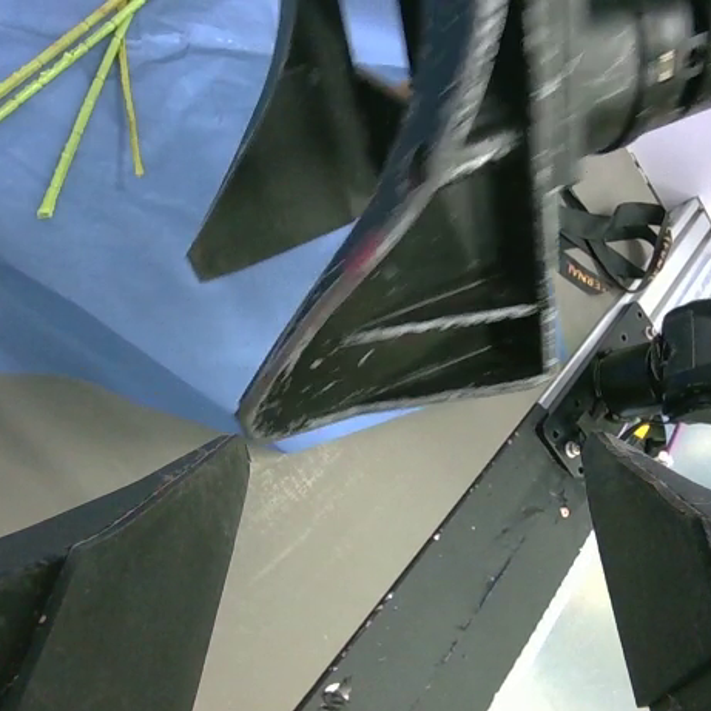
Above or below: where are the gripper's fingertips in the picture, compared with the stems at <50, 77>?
Below
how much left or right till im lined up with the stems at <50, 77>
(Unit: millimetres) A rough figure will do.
Left 206 millimetres
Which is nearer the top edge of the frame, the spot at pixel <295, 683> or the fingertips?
The fingertips
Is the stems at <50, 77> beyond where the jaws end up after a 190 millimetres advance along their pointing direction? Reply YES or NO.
YES
